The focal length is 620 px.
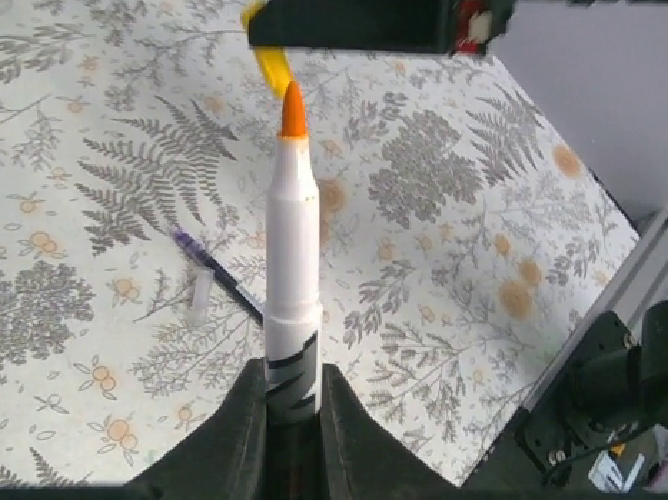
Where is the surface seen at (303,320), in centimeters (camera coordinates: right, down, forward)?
(-0.5, 1.2, 10.0)

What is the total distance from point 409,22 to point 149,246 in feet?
0.810

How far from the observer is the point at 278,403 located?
0.348ft

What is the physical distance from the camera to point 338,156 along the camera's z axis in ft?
1.785

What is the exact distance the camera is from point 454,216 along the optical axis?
58.5 centimetres

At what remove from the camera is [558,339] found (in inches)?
23.06

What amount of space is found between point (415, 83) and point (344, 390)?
0.559 m

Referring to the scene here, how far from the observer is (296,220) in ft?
0.302

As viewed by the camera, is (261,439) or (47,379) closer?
(261,439)

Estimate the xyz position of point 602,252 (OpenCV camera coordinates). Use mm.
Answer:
(289, 3, 675)

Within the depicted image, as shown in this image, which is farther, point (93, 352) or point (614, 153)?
point (614, 153)

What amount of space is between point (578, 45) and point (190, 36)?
46.0 centimetres

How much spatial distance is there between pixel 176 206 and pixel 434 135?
0.934 ft

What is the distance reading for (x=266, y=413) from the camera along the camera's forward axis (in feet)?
0.356

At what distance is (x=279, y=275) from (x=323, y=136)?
0.462 m

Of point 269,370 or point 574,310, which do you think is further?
point 574,310

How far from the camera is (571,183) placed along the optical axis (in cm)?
69.8

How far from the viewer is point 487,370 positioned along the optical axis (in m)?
0.525

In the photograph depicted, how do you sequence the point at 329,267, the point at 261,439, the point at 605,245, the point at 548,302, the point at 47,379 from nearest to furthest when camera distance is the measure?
the point at 261,439 < the point at 47,379 < the point at 329,267 < the point at 548,302 < the point at 605,245

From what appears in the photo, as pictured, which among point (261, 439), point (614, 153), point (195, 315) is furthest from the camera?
point (614, 153)

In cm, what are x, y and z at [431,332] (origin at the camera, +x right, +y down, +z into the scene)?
(8.0, 6.9, 51.4)

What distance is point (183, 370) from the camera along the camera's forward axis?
398 millimetres

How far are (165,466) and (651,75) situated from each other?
0.762 meters
